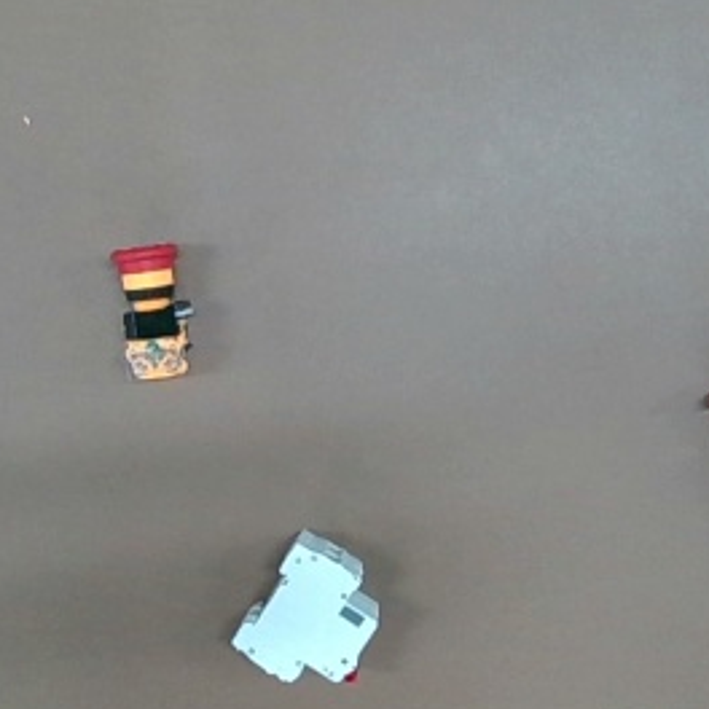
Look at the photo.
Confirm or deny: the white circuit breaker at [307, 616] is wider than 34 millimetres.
Yes.
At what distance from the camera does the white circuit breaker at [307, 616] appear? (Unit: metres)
From the viewpoint of this photo, the white circuit breaker at [307, 616] is 0.603 metres away.
